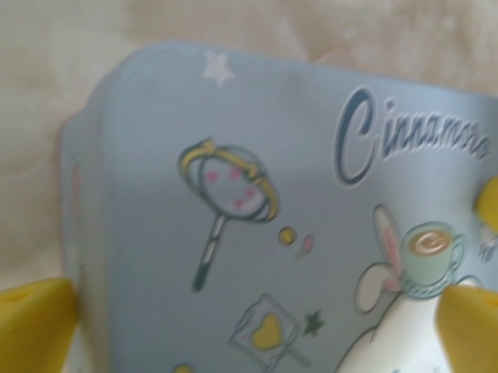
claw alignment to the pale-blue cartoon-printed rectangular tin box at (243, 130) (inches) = 0.1 to the left, then 1.9 up
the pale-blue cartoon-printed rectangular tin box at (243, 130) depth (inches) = 2.8
